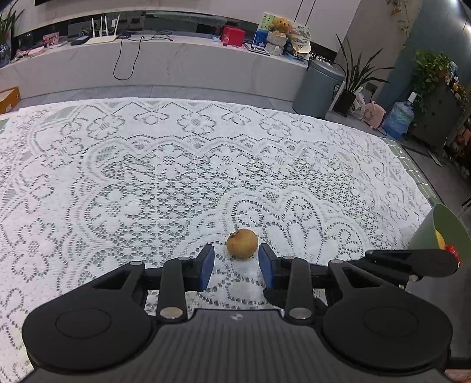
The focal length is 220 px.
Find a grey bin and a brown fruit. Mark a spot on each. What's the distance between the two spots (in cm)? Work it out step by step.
Grey bin: pixel (323, 79), depth ≈ 116.5 cm
Brown fruit: pixel (243, 242), depth ≈ 18.4 cm
Gap across the image ≈ 94.7 cm
Depth gap = 116.5 − 18.4 = 98.1 cm
Total distance = √(gap across the image² + depth gap²) = √(94.7² + 98.1²) = 136.4 cm
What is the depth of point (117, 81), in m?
1.09
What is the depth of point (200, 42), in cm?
110.7
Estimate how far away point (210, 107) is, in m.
0.35
